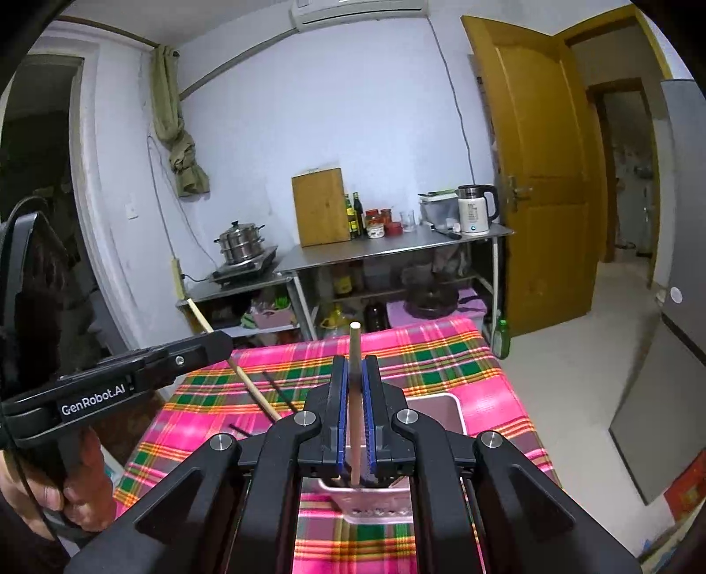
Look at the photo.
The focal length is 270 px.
i need the depth for the spot at pixel (494, 269)
Report lengths in m. Number only.
1.26
i need the depth for the spot at pixel (320, 245)
Report lengths in m. Number only.
1.58
i need the depth for the spot at pixel (159, 339)
Report lengths in m. Number only.
1.18
i need the depth for the spot at pixel (247, 215)
Report lengths in m. Number only.
1.63
i need the depth for the spot at pixel (416, 218)
Report lengths in m. Number only.
1.59
i need the depth for the spot at pixel (286, 105)
Report lengths in m. Number only.
1.34
